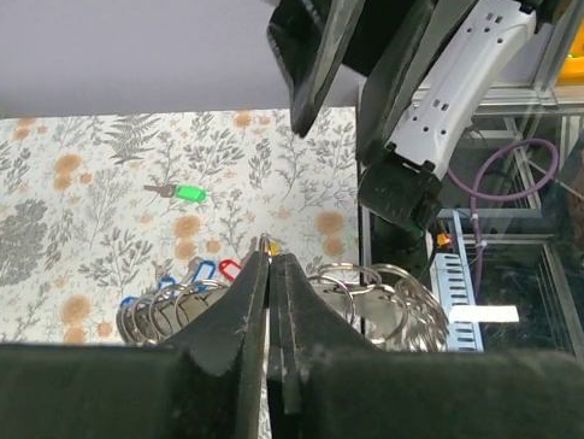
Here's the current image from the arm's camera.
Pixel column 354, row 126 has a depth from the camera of 76 cm.
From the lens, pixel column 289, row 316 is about 9 cm away.
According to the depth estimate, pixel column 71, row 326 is 59 cm from the camera.
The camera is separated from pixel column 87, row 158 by 77 cm.
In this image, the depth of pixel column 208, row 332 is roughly 8 cm.
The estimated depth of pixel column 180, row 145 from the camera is 77 cm.
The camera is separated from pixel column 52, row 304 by 61 cm.
